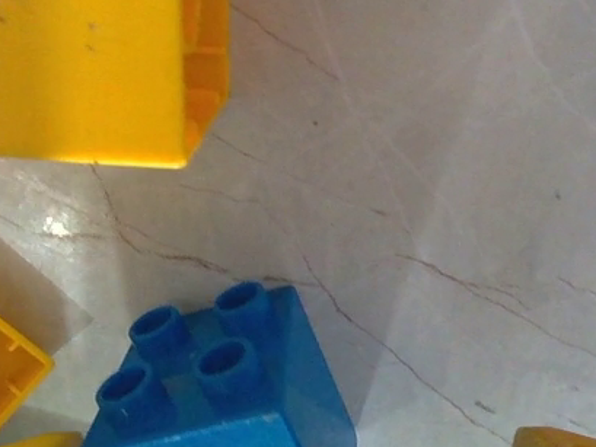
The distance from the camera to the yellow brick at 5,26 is 5cm.
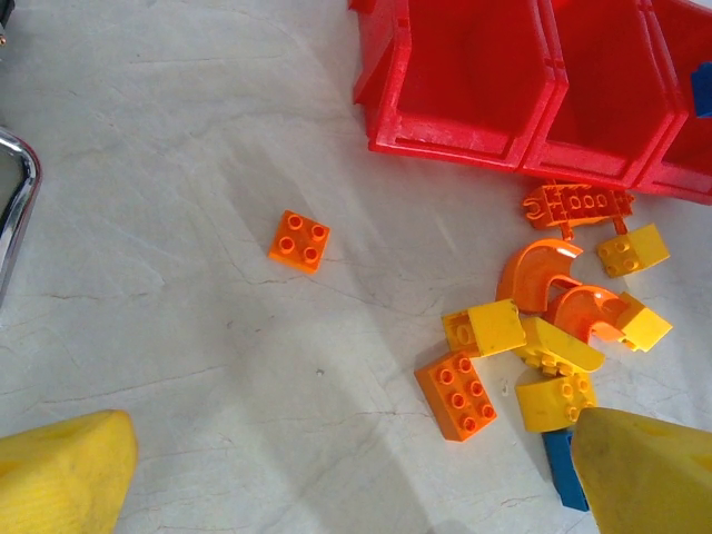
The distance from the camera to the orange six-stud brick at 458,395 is 27cm.
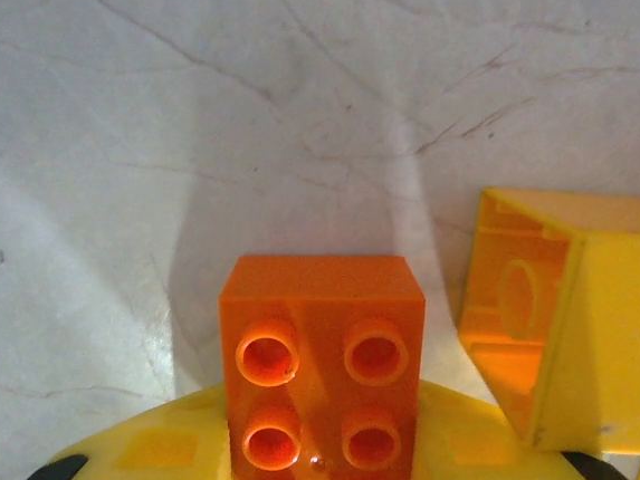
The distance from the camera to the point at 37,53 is 7cm.
